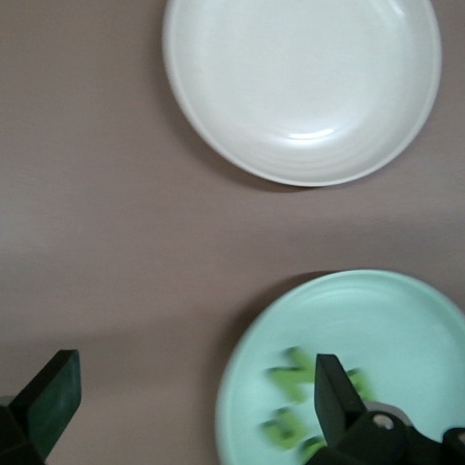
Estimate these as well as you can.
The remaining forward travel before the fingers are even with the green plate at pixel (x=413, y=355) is 5.1 inches.
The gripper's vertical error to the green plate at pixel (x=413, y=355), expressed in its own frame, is 2.0 inches down.
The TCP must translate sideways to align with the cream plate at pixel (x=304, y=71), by 2.8 inches right.
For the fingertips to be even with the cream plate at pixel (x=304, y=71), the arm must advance 6.0 inches.
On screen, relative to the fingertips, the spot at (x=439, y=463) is lower.
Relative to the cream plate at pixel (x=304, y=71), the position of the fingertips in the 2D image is lower.
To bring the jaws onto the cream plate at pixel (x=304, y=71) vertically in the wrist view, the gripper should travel 6.4 inches up.
